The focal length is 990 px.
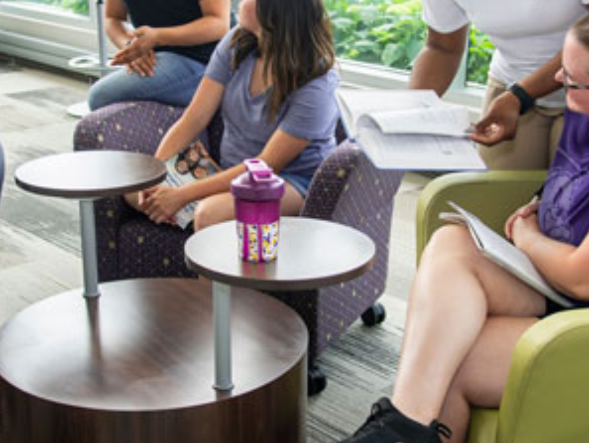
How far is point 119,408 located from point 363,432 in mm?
427

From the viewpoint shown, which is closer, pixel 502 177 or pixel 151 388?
pixel 151 388

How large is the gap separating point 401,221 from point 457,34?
1.58 m

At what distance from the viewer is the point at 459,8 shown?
2.44m

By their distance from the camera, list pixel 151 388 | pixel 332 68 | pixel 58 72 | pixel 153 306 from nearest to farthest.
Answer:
1. pixel 151 388
2. pixel 153 306
3. pixel 332 68
4. pixel 58 72

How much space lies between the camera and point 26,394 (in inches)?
70.9

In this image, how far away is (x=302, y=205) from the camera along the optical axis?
248 centimetres

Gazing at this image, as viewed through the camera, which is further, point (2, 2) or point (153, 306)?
point (2, 2)

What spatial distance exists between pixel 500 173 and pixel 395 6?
2.82 meters

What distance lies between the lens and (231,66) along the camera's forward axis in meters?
2.71

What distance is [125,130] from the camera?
292cm

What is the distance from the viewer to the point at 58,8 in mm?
6744

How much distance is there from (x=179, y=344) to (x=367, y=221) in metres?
0.73

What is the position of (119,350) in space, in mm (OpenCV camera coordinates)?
(-349, 257, 1979)

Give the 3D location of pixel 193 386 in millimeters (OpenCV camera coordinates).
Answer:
(-187, 302, 1827)

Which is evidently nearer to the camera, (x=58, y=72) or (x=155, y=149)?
(x=155, y=149)

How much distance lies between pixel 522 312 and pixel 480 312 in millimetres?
122

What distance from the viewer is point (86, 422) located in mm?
1737

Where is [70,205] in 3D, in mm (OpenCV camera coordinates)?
(-928, -66, 4080)

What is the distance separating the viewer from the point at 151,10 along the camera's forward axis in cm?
338

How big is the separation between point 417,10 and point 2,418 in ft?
11.5

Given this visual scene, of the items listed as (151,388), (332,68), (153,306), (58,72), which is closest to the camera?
(151,388)

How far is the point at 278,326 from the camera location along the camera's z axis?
2.10 m
